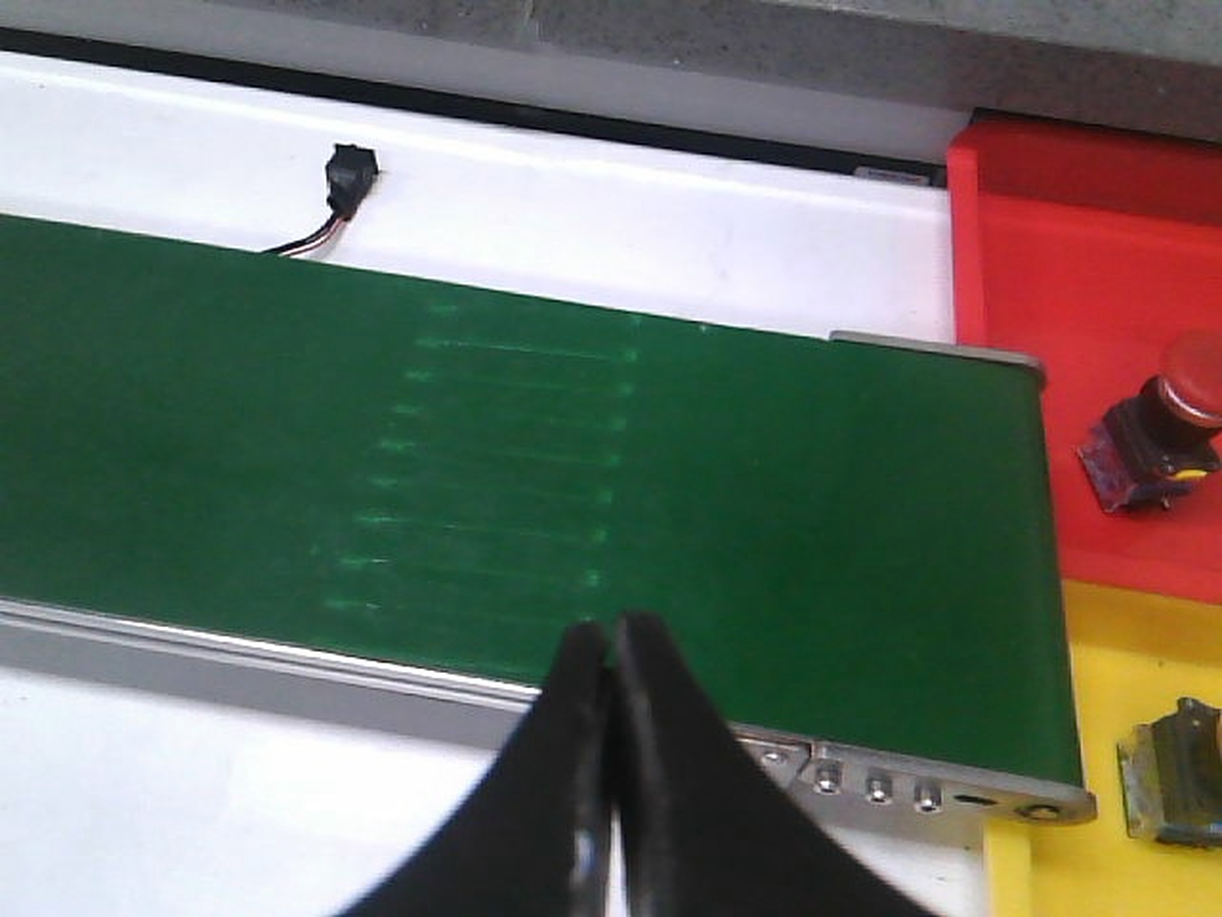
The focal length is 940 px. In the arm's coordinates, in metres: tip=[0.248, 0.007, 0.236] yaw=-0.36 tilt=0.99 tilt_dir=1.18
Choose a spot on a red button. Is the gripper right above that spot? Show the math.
Red button: at (1194, 354)
Going straight down, the gripper lands: below the image
Gap right in the image ≈ 0.212 m
Gap up in the image ≈ 0.180 m
Image right, in the arm's axes = (cos(yaw), sin(yaw)) = (cos(-0.36), sin(-0.36)) = (0.936, -0.352)
Image up, in the arm's axes = (-sin(yaw), cos(yaw)) = (0.352, 0.936)
Move = gap right × image right + gap up × image up = 0.212 × (0.936, -0.352) + 0.180 × (0.352, 0.936) = (0.262, 0.094) m
Target = tip + move = (0.248, 0.007) + (0.262, 0.094) = (0.510, 0.101) m
Length of the move = √(0.262² + 0.094²) = 0.278 m
Lined up (within 0.02 m)? 0.278 ≥ 0.02, so no
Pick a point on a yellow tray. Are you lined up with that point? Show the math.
Yellow tray: at (1148, 650)
Going straight down, the gripper lands: below the image
Gap right in the image ≈ 0.204 m
Gap up in the image ≈ 0.100 m
Image right, in the arm's axes = (cos(yaw), sin(yaw)) = (cos(-0.36), sin(-0.36)) = (0.936, -0.352)
Image up, in the arm's axes = (-sin(yaw), cos(yaw)) = (0.352, 0.936)
Move = gap right × image right + gap up × image up = 0.204 × (0.936, -0.352) + 0.100 × (0.352, 0.936) = (0.226, 0.022) m
Target = tip + move = (0.248, 0.007) + (0.226, 0.022) = (0.474, 0.029) m
Length of the move = √(0.226² + 0.022²) = 0.227 m
Lined up (within 0.02 m)? 0.227 ≥ 0.02, so no
